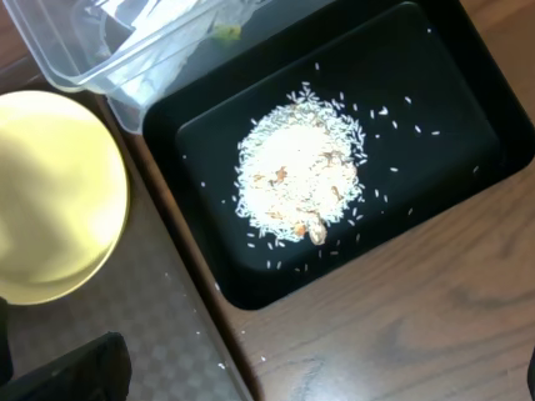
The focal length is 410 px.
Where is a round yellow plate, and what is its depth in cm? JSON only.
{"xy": [29, 179], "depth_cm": 37.0}
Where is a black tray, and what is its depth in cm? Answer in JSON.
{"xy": [395, 49], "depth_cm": 35.1}
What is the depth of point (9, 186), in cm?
37.1
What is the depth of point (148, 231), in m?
0.360
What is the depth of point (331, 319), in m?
0.347
